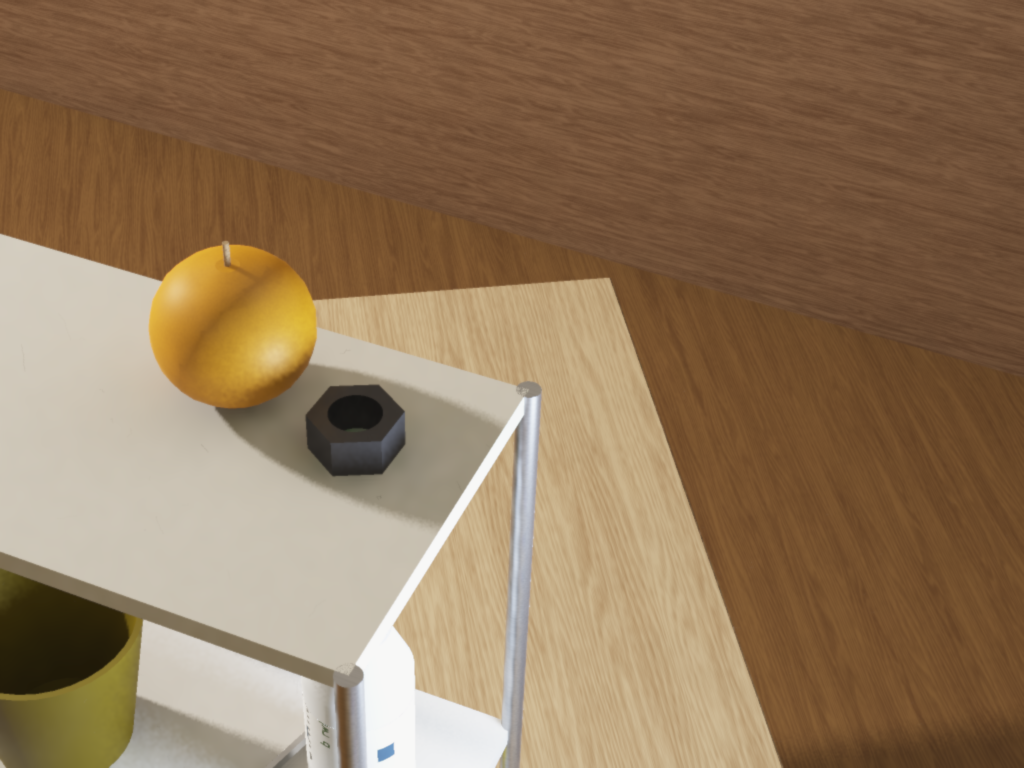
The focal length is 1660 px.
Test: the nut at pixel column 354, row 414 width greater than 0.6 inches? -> yes
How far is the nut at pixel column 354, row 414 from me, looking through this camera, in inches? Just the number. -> 24.9
